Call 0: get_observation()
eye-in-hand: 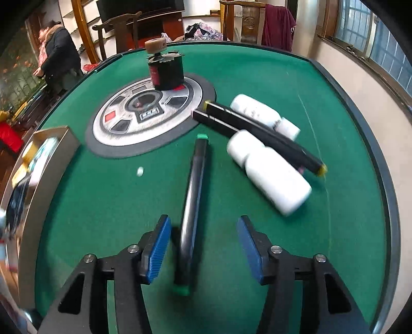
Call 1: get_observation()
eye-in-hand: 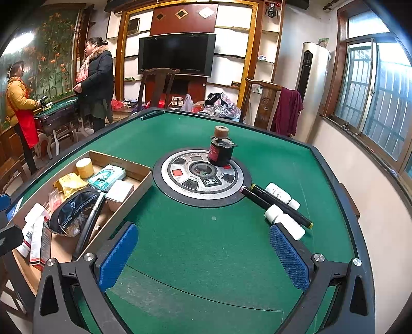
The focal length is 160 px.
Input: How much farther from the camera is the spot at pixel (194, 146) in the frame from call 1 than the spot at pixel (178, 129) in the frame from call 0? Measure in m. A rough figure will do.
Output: 0.28
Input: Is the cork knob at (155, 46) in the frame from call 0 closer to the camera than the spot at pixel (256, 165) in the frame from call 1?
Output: Yes.
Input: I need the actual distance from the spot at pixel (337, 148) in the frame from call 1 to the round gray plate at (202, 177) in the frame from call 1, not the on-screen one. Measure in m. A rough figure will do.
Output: 1.61
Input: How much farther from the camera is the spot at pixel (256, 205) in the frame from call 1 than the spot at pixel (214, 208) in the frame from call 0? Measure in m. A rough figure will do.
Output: 0.16
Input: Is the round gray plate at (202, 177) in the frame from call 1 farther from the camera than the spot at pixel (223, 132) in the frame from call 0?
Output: Yes.
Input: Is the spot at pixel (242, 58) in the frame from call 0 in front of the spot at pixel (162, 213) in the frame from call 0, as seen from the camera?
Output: No.
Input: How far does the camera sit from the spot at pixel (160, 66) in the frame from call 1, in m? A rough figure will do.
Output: 1.89
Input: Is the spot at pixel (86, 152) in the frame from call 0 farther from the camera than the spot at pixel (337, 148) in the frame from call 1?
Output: No.
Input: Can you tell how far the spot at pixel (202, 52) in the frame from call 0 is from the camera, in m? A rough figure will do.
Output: 0.35
